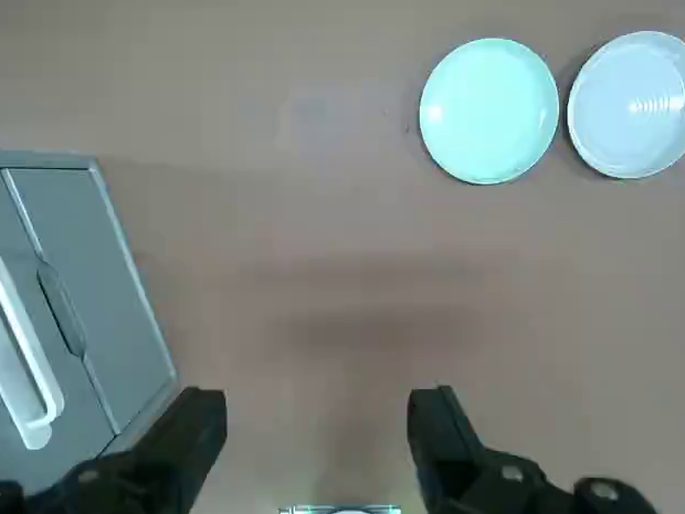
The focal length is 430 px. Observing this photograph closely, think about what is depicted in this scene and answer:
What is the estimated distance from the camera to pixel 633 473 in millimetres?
679

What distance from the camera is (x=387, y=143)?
585 millimetres

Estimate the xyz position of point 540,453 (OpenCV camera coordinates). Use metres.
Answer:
(0.318, 0.315, 0.673)

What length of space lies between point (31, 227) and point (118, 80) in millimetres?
242

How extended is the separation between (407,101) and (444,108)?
5.2 centimetres

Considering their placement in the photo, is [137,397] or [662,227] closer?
[137,397]

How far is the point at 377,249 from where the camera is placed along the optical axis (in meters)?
0.61

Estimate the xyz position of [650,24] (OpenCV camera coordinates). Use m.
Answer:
(0.404, -0.305, 0.556)

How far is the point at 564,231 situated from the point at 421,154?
0.769 feet

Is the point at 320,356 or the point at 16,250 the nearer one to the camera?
the point at 16,250

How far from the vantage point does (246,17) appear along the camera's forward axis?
55.7cm

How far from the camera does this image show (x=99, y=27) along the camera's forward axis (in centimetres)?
56.0

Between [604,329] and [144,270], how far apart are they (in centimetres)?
68.9

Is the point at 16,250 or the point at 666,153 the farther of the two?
the point at 666,153

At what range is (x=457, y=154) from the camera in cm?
58.7

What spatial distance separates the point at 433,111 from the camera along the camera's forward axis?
1.891 ft

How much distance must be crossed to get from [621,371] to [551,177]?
12.74 inches

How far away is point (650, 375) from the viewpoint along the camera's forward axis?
64.7 centimetres

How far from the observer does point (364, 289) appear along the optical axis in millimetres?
623

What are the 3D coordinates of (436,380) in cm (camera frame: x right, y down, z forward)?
(14.5, 18.9, 65.0)

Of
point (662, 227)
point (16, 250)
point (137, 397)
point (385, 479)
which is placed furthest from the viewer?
point (385, 479)

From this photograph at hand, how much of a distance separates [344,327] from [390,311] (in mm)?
73

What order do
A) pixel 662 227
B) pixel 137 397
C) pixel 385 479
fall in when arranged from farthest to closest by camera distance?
pixel 385 479 → pixel 662 227 → pixel 137 397
